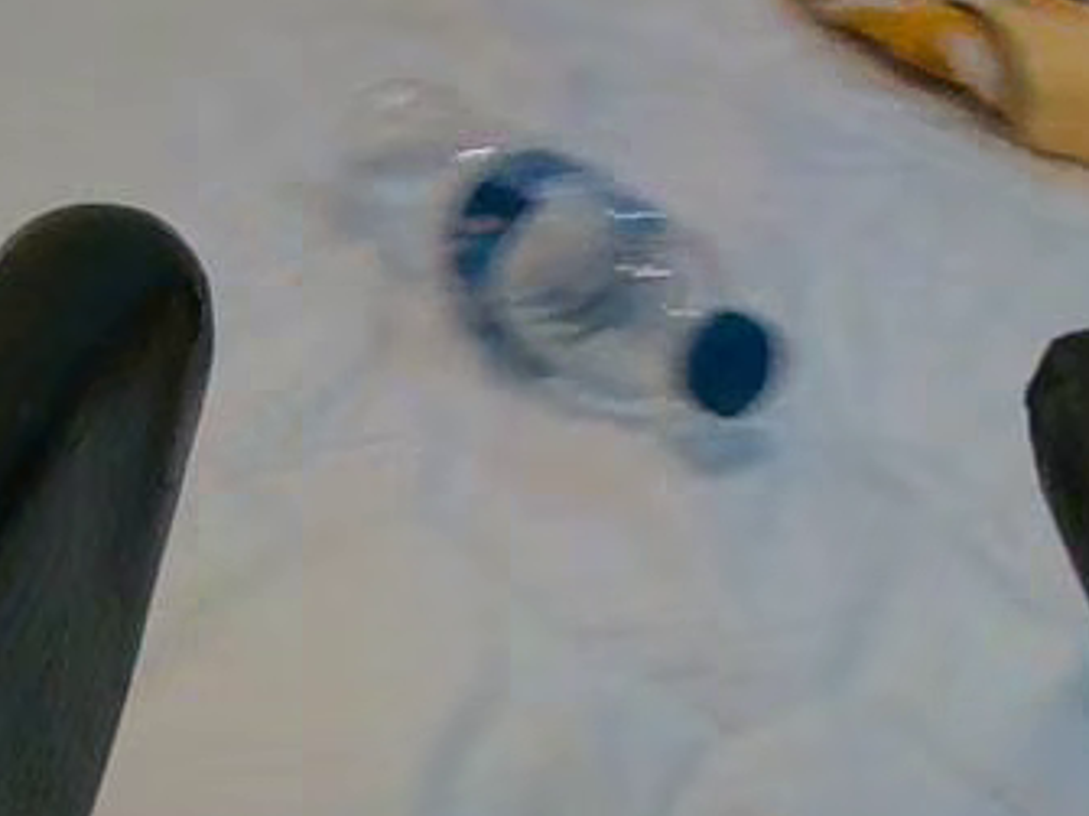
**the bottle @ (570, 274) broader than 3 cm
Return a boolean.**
True

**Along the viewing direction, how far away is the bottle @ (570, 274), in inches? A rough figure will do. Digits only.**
16

